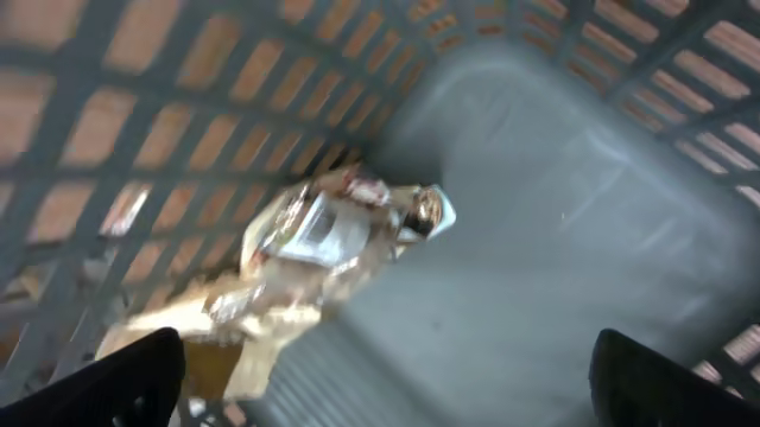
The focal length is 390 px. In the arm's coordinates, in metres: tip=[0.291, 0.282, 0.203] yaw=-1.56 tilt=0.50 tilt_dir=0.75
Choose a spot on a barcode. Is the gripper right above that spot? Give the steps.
Barcode: pixel (323, 224)
Going straight down, the gripper lands at: (471, 240)
Offset right in the image: about -0.069 m
Offset up in the image: about 0.018 m
Image right, in the arm's axes = (cos(yaw), sin(yaw)) = (cos(-1.56), sin(-1.56)) = (0.011, -1.000)
Image up, in the arm's axes = (-sin(yaw), cos(yaw)) = (1.000, 0.011)
Move = offset right * image right + offset up * image up = -0.069 * (0.011, -1.000) + 0.018 * (1.000, 0.011) = (0.017, 0.069) m
Target = tip + move = (0.291, 0.282) + (0.017, 0.069) = (0.308, 0.351) m
Length of the move = sqrt(0.017^2 + 0.069^2) = 0.071 m
Lined up (within 0.02 m)? 0.071 >= 0.02, so no
